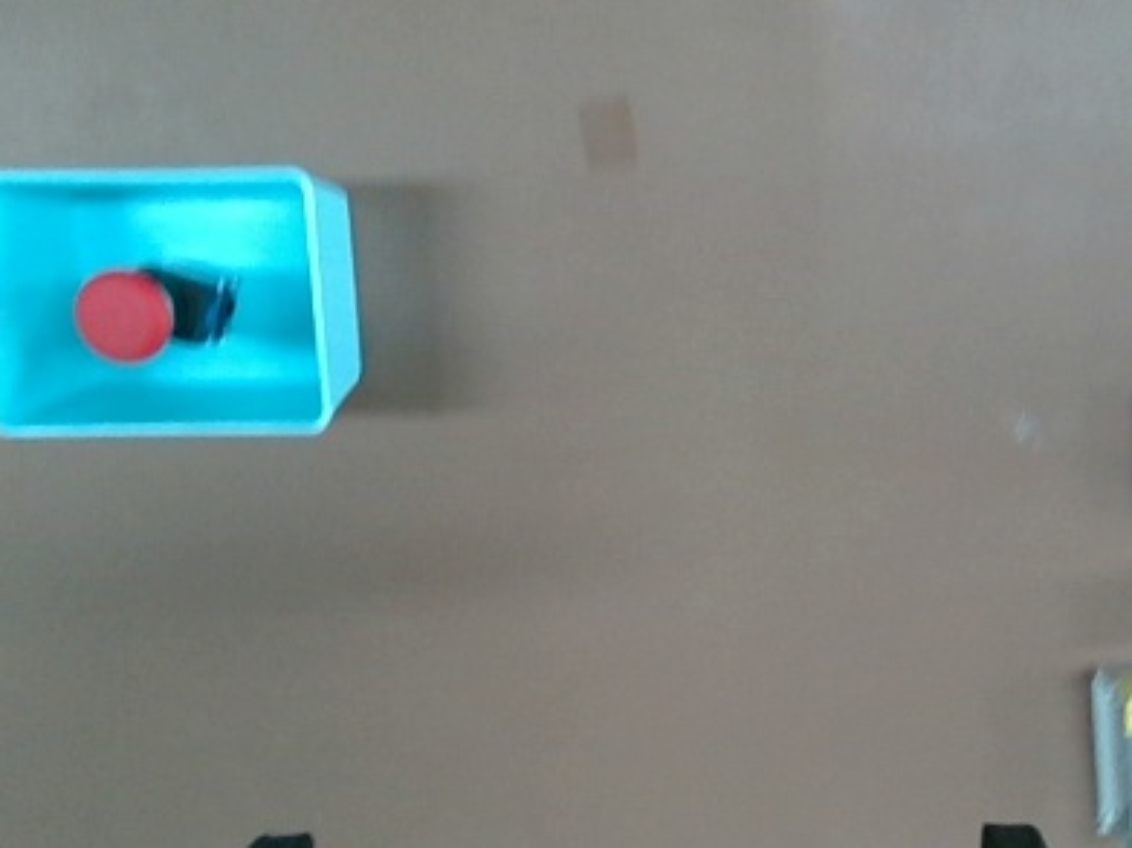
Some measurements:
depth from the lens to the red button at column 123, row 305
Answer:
Approx. 454mm
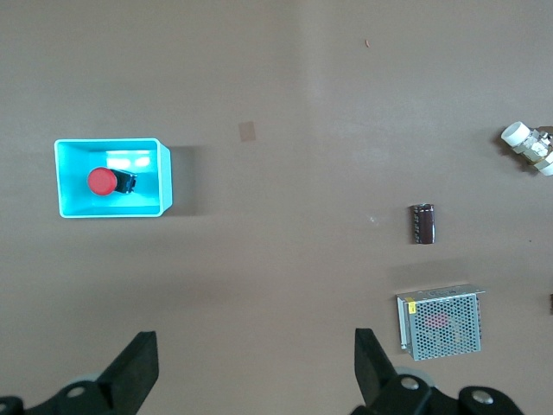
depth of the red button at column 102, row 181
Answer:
Approx. 454mm
